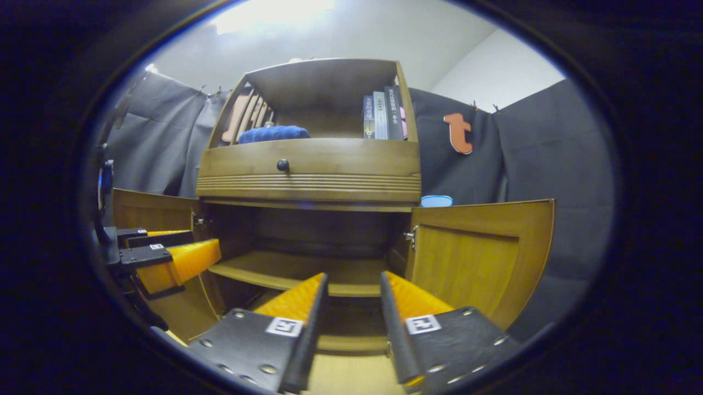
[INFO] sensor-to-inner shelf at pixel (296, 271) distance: 0.445 m
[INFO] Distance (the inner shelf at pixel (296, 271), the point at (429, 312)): 0.450 m
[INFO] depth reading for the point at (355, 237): 0.651 m
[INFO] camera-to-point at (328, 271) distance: 0.475 m
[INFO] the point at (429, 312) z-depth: 0.072 m
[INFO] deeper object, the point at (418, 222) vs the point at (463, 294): The point at (418, 222)
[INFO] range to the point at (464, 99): 1.061 m
